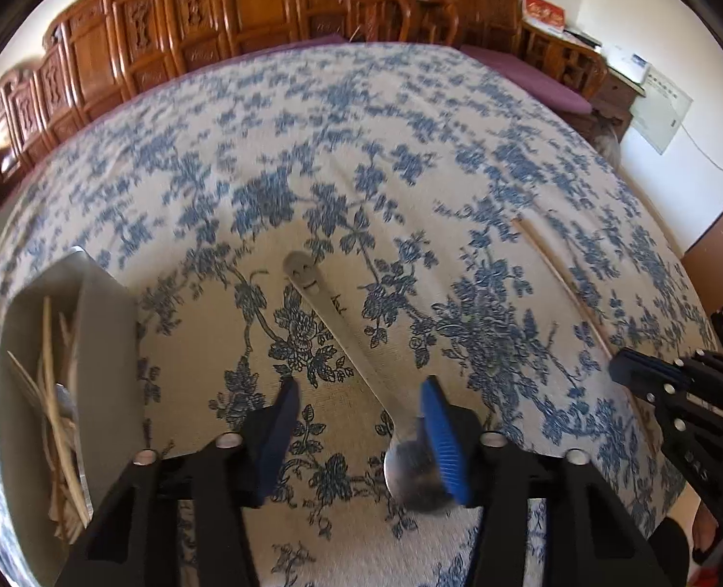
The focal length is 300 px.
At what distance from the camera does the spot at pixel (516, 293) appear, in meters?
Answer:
0.165 m
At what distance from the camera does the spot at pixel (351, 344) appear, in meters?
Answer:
0.148 m
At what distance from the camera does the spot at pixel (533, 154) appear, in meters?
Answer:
0.249 m
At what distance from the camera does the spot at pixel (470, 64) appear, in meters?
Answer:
0.408 m
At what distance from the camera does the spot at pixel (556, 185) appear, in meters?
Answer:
0.225 m
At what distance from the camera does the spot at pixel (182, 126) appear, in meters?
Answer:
0.274 m
